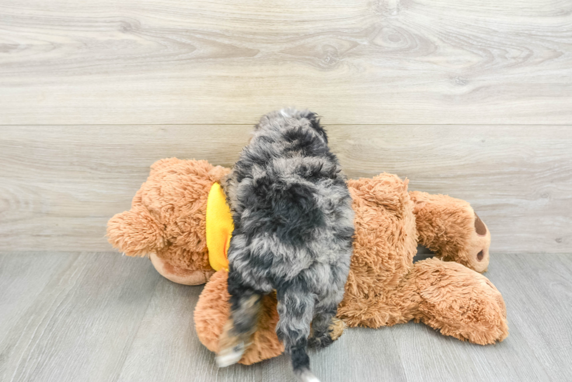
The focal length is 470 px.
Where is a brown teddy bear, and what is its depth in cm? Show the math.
Pixel: (370, 269)
Endpoints: (110, 225), (498, 292)
Apparent span = sqrt((498 - 110)**2 + (292 - 225)**2) = 394 px
Real span ~ 62.0 cm
Depth = focal length * real span / apparent span = 470 * 62.0 / 394 = 74.0 cm
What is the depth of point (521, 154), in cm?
85.1
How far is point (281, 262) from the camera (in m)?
0.612
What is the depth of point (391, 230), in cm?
73.2
